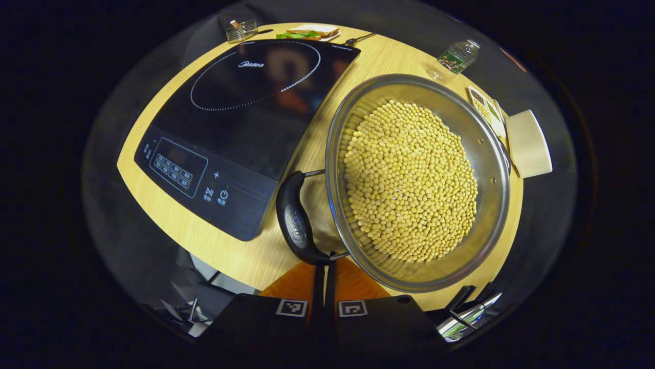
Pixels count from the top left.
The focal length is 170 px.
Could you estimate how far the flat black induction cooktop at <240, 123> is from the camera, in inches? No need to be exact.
Somewhere near 5 in.
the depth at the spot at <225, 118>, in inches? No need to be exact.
Approximately 5 in.
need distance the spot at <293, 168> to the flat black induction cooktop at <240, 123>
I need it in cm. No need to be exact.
Just about 8 cm.
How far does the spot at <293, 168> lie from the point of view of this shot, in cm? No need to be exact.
Estimated at 16 cm.
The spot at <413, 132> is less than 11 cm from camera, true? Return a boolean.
False
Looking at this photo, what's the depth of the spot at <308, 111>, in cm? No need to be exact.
Its depth is about 14 cm.
